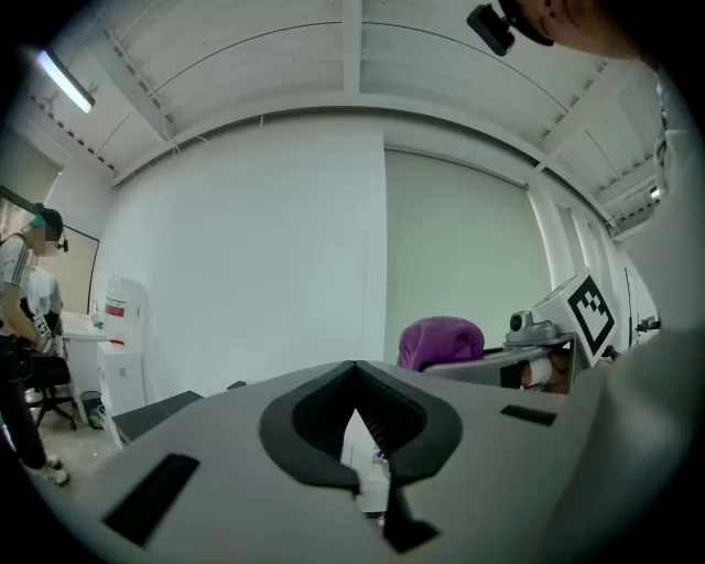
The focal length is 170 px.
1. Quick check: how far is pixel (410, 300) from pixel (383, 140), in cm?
121.5
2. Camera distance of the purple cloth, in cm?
11.9
